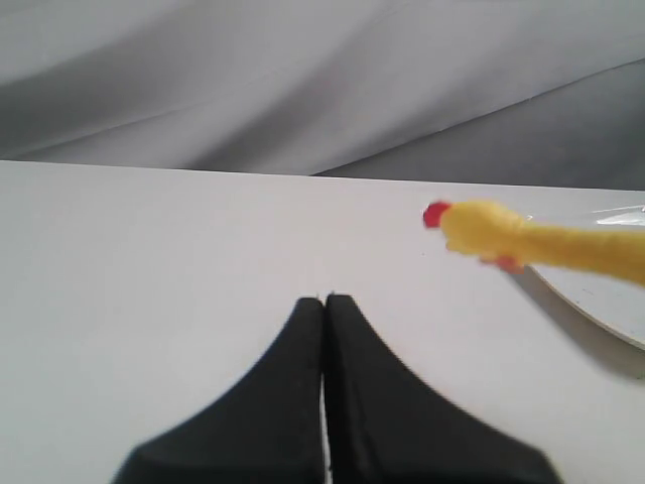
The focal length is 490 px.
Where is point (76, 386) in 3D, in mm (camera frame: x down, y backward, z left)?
(115, -344, 168)

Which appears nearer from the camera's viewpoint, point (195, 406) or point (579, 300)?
point (195, 406)

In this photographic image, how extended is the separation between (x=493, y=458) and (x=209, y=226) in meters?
0.505

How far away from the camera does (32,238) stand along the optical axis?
1.655 feet

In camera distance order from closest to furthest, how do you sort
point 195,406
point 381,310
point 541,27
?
point 195,406, point 381,310, point 541,27

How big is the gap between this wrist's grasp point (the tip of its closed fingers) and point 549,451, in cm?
26.5

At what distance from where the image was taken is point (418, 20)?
0.727 meters

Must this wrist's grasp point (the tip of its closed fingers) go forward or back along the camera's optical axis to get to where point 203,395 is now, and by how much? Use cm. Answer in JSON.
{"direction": "forward", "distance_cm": 22.2}

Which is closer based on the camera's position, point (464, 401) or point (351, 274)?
point (464, 401)

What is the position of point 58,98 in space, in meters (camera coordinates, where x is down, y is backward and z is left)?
(-0.183, -0.756, 0.395)

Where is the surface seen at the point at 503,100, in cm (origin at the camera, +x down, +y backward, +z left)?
(-18.4, -77.3, -28.3)

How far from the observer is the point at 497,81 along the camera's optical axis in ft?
2.502

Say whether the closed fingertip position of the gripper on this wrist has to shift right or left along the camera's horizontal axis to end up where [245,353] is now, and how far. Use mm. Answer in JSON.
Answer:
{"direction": "left", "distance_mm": 59}

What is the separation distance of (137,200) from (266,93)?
10.97 inches

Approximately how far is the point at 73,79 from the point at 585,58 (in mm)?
748

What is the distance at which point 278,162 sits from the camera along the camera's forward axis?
834mm

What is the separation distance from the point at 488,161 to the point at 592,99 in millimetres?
170

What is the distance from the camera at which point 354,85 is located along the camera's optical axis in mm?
773

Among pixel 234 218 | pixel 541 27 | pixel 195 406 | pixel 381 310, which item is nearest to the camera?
pixel 195 406

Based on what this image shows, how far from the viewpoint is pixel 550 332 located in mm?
410

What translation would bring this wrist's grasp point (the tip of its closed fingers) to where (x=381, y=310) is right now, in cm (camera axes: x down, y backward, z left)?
(4.6, -30.6, -5.1)

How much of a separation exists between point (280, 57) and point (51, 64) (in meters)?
0.331

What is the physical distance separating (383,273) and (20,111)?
2.099 feet

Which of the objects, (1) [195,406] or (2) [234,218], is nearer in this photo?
(1) [195,406]

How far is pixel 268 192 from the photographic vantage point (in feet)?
2.020

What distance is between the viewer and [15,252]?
0.482 m

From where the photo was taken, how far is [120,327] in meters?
0.397
